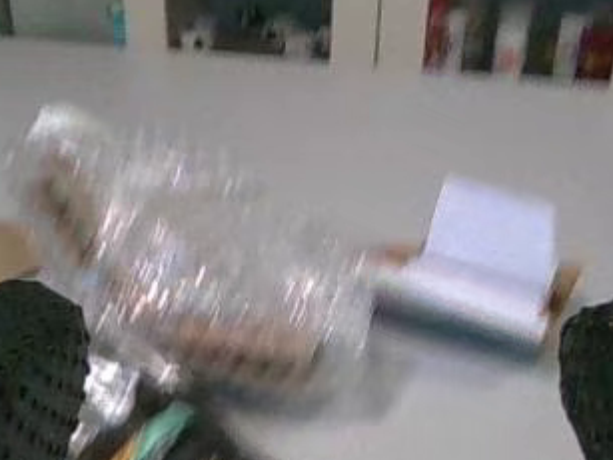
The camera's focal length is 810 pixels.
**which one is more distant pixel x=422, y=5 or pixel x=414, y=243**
pixel x=422, y=5

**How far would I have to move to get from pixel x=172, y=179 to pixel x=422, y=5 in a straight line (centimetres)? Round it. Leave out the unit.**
83

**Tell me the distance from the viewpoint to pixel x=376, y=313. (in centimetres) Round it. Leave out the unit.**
31

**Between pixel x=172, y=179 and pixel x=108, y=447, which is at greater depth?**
pixel x=172, y=179

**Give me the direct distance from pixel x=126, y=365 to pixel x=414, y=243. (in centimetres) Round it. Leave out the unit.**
18

